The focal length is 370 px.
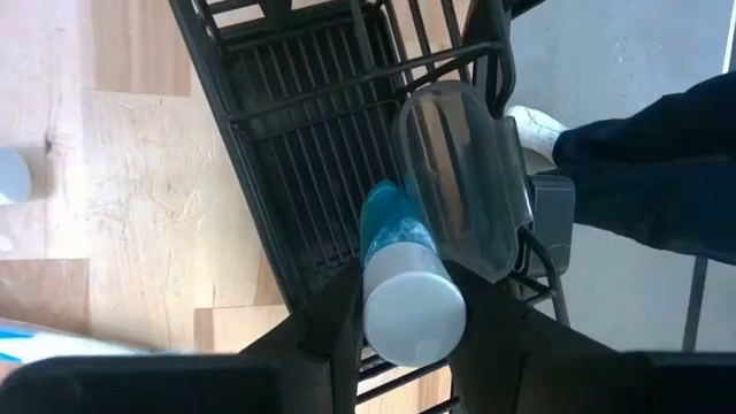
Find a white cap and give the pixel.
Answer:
(405, 286)

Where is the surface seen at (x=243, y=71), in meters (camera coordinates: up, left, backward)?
(0.062, 0.057, -0.165)

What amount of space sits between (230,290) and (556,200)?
0.505 ft

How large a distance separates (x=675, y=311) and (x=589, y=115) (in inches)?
33.68

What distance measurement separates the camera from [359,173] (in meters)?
0.181

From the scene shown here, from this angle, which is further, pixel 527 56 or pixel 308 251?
pixel 527 56

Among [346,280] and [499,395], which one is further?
[346,280]

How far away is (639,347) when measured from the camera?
1.364 metres

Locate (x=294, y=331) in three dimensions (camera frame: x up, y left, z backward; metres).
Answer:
(-0.021, 0.013, -0.065)

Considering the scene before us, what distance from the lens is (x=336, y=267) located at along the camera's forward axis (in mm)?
181

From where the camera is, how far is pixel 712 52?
1.232 m

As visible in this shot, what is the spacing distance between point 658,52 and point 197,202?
150.8cm

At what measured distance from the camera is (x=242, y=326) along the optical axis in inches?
7.21

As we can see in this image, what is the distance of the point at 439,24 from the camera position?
188 millimetres

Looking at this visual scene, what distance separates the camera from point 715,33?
1225 millimetres

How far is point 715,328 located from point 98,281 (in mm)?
2011

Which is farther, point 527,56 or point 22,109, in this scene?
point 527,56

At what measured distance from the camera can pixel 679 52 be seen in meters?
1.199
